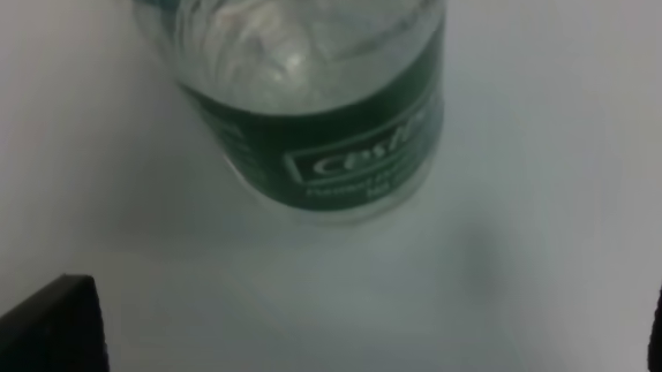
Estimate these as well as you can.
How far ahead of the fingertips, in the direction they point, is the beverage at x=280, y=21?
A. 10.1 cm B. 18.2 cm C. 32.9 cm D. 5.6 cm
A
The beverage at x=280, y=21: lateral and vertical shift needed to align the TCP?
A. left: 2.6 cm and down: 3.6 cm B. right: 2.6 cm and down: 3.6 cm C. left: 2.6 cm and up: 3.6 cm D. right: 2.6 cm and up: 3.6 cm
C
